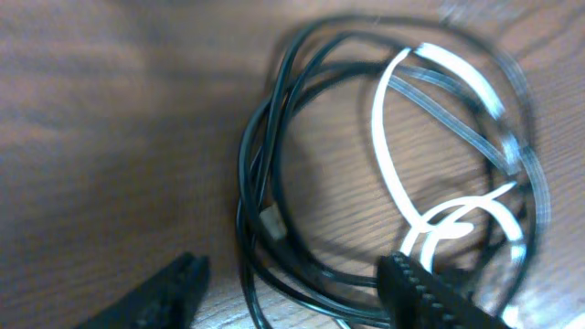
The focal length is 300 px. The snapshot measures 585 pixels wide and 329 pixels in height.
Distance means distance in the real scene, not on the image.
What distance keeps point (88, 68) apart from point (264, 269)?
0.104m

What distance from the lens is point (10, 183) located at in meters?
0.098

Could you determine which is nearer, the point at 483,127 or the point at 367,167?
the point at 367,167

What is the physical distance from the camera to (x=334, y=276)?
13.4 centimetres

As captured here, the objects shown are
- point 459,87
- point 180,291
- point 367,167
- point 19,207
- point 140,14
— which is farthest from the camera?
point 459,87

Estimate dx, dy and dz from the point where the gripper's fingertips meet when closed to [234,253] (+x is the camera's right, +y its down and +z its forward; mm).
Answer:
(-24, 3, 27)

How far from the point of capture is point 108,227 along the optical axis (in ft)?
0.350

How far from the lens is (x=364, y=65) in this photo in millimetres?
160

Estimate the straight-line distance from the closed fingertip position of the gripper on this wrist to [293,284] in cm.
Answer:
3.9

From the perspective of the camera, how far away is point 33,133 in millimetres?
102

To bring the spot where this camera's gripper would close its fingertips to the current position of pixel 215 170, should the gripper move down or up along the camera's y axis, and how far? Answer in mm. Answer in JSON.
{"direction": "up", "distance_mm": 31}

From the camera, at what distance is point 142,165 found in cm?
11.4

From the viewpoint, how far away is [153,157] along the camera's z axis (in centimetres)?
11.6

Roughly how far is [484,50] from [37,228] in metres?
0.262

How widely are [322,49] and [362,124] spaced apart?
44 millimetres

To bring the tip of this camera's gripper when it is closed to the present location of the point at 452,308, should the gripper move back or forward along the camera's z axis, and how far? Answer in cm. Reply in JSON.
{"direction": "back", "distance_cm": 3.1}

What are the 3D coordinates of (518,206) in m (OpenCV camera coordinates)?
(0.147, 0.027, 0.193)

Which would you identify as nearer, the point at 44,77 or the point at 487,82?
the point at 44,77

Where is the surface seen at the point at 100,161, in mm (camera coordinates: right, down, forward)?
(-72, -1, 109)

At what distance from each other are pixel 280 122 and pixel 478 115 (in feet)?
0.453

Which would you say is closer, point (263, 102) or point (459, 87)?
point (263, 102)

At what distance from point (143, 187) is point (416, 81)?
0.155m

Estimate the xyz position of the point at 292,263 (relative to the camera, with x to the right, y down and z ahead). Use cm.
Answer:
(-0.1, 4.3, 12.9)

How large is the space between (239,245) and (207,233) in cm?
1.4

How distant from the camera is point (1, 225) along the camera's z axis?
96 millimetres

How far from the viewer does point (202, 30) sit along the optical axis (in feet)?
0.428

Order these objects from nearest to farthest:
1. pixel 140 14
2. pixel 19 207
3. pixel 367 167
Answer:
pixel 19 207 < pixel 140 14 < pixel 367 167
